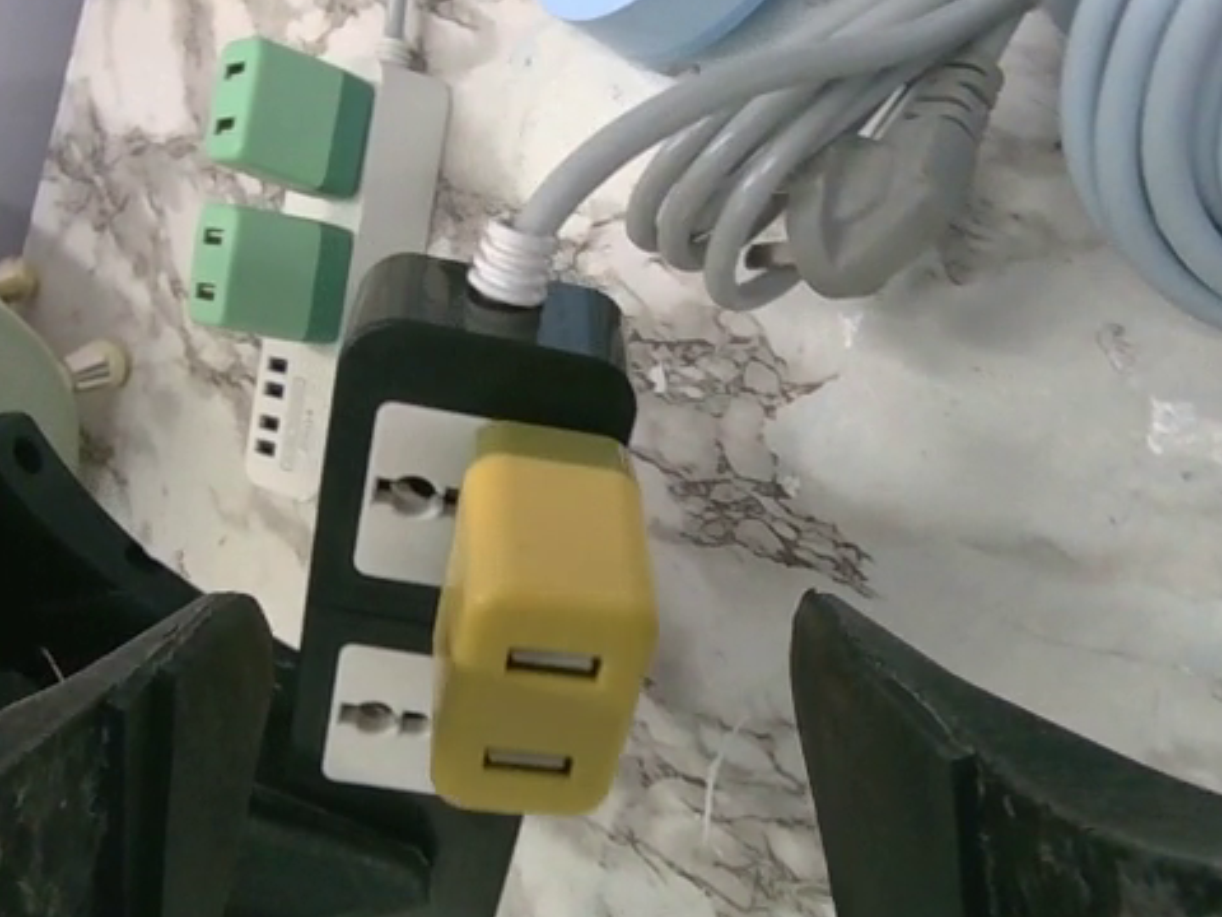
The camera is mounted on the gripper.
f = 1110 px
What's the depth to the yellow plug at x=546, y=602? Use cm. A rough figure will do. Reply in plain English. From the lens, the yellow plug at x=546, y=602 is about 14 centimetres away.
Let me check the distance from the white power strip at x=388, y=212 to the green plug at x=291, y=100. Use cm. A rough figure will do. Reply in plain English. In the real scene, the white power strip at x=388, y=212 and the green plug at x=291, y=100 are separated by 5 centimetres, point to point.
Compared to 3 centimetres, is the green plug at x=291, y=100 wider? yep
